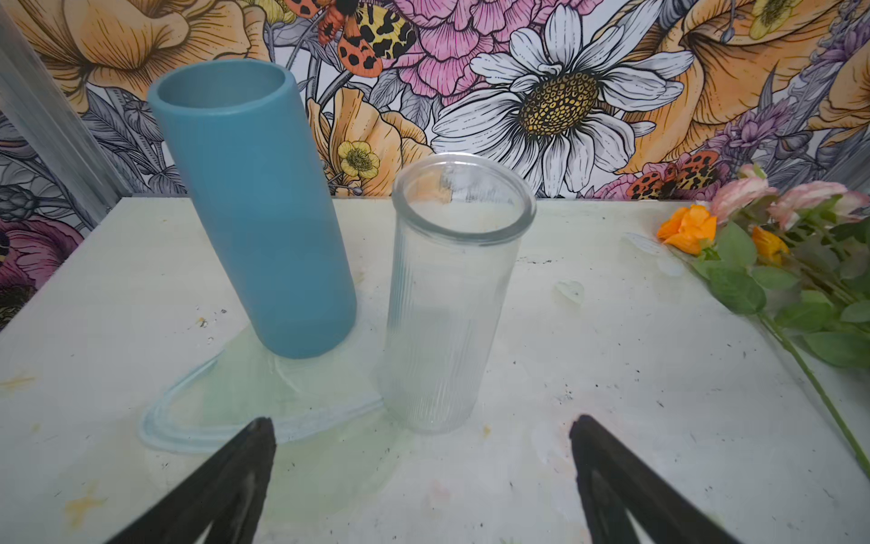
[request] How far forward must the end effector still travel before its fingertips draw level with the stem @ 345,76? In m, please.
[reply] 0.366
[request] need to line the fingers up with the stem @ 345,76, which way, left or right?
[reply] left
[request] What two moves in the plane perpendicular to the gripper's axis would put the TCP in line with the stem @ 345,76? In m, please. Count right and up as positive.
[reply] [-0.097, 0.110]
